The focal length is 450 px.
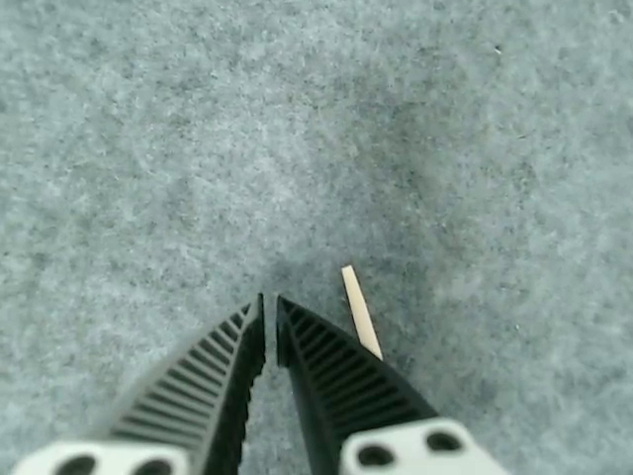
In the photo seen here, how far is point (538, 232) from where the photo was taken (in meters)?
0.177

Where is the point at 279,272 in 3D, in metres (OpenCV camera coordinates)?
(-0.010, 0.016, 0.175)

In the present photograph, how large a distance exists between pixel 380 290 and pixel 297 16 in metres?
0.112

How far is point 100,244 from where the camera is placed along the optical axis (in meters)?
0.175

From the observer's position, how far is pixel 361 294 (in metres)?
0.176

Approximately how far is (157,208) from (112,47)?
66mm

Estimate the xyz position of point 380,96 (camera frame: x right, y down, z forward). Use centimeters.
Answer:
(3.0, -5.3, 17.8)

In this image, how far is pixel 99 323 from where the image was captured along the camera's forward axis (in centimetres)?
17.4

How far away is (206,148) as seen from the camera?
177mm

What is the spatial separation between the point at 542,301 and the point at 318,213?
0.307ft

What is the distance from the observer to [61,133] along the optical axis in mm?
177

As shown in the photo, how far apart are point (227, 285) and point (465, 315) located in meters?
0.093

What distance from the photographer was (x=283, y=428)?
6.58 inches

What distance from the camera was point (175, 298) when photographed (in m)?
0.174

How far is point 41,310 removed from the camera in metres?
0.174

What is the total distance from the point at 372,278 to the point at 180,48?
117 mm

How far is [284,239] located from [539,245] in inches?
3.93

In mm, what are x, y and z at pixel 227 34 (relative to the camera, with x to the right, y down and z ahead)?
(-30, -77, 177)
